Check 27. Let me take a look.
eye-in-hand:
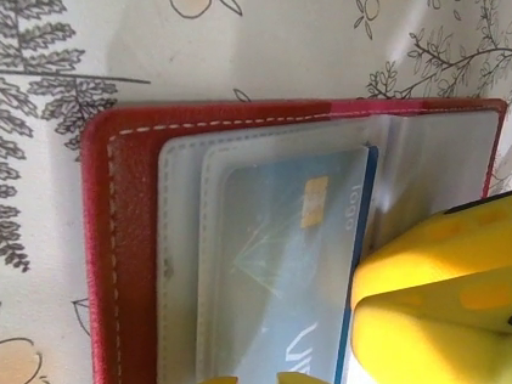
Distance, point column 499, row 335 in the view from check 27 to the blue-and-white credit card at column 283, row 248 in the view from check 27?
4.6 centimetres
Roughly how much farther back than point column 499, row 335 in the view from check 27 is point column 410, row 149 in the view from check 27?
5.8 centimetres
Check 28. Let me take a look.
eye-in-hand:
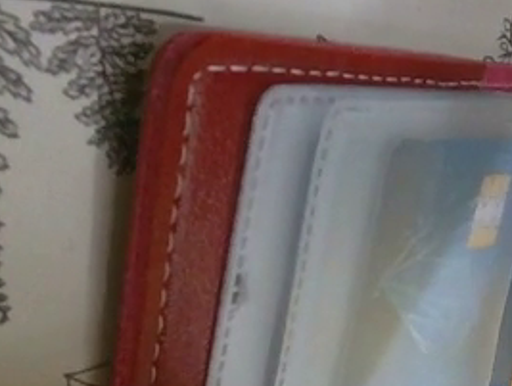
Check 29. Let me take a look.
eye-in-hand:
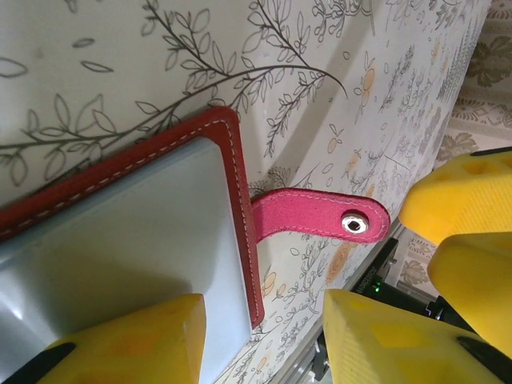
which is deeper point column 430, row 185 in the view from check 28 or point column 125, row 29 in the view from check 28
point column 430, row 185 in the view from check 28
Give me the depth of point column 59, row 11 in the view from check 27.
6.6 centimetres
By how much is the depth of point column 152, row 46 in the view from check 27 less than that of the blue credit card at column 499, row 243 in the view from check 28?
4.9 centimetres
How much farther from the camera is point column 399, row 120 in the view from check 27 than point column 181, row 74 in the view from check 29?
5.6 centimetres
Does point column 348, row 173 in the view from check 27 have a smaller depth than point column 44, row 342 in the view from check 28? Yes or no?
no
